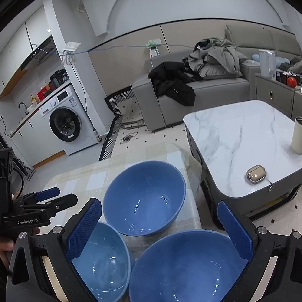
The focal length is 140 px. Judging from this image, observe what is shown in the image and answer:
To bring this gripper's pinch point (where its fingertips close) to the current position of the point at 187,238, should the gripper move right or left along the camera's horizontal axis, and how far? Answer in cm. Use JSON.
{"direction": "right", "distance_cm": 4.9}

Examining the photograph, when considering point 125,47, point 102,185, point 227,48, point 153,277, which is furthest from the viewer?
point 125,47

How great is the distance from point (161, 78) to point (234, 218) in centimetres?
146.2

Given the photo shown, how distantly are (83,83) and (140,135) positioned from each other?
0.98 metres

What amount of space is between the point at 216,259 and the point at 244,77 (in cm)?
175.2

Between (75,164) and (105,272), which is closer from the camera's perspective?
(105,272)

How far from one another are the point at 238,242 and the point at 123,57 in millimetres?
2238

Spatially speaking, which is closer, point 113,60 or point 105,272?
point 105,272

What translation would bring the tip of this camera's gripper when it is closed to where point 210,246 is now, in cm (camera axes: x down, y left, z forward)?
(11.2, -8.8, 5.4)

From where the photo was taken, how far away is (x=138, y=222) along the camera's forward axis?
30.3 centimetres

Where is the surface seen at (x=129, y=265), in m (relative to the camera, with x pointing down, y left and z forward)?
(0.177, 0.037, 0.167)

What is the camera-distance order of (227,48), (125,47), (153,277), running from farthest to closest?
(125,47)
(227,48)
(153,277)

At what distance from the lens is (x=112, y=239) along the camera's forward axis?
25.7cm

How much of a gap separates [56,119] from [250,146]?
2137 millimetres

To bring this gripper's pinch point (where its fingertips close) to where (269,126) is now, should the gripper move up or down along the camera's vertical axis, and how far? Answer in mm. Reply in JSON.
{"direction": "up", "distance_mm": 189}

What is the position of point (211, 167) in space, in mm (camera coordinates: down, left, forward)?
(60, -222, 492)

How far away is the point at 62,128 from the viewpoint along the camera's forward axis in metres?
1.76

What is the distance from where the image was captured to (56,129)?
5.482 ft

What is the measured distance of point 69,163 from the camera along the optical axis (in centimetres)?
184.7

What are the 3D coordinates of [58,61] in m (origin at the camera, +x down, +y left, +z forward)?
(-1.486, 1.517, 1.619)

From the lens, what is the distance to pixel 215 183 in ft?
1.43

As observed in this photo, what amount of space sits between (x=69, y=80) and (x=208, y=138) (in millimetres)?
1699

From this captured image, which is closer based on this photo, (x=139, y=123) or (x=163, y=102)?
(x=163, y=102)

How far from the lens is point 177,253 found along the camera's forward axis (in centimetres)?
20.2

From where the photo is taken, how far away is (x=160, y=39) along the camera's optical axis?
155.6 centimetres

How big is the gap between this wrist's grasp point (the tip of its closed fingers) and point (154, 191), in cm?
23.6

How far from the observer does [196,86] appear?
1297 millimetres
